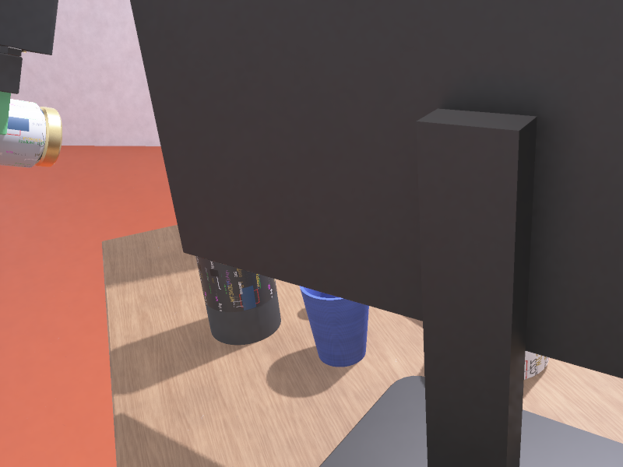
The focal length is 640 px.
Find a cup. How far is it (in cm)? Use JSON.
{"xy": [336, 327], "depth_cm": 58.3}
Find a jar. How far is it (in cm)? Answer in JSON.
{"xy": [31, 135], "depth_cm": 58.9}
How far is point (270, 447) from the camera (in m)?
0.524
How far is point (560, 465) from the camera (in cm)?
46.5
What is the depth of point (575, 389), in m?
0.550
